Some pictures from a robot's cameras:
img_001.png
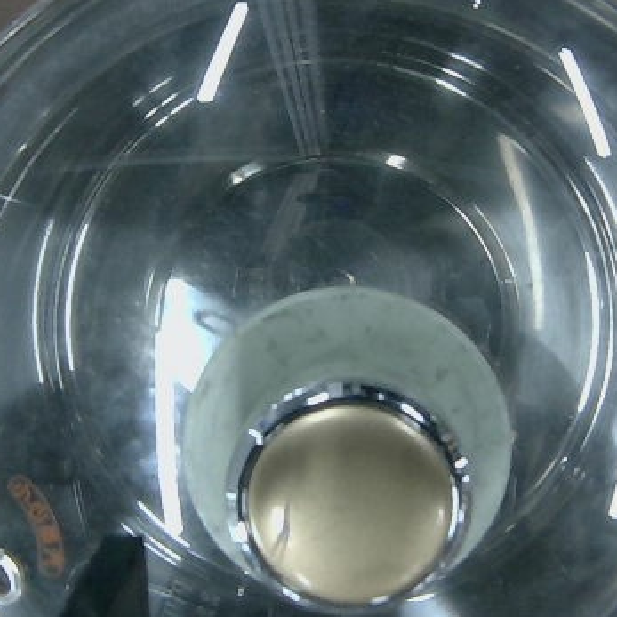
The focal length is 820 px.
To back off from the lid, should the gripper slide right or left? left
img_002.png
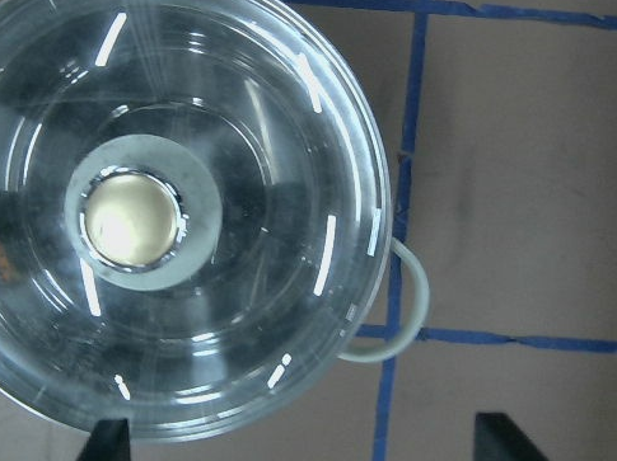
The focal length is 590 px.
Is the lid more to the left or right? left
